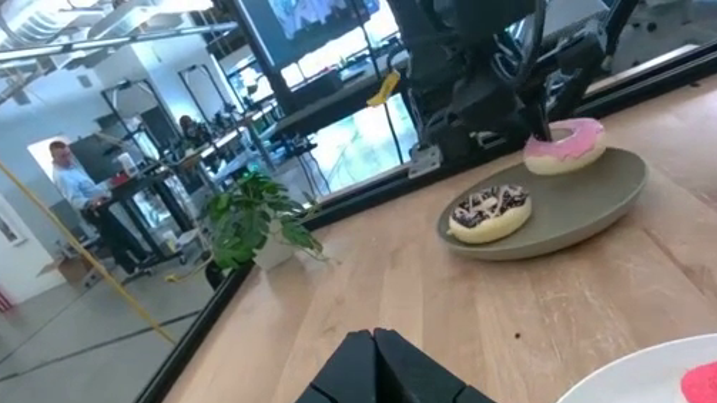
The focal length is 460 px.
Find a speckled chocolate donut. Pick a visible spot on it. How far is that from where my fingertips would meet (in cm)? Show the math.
Where the fingertips would meet: pixel (367, 341), depth ≈ 11.0 cm
Speckled chocolate donut: pixel (489, 211), depth ≈ 44.6 cm
Ahead = object depth − fingertip depth = 44.6 − 11.0 = 33.6 cm
Right of the fingertips ≈ 15.0 cm
Down from the fingertips ≈ -6.7 cm
Total distance = √(ahead² + right² + down²) = √(33.6² + 15.0² + (-6.7)²) = 37.4 cm
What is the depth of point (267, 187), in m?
0.67
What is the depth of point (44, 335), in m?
3.99
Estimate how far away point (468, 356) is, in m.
0.33
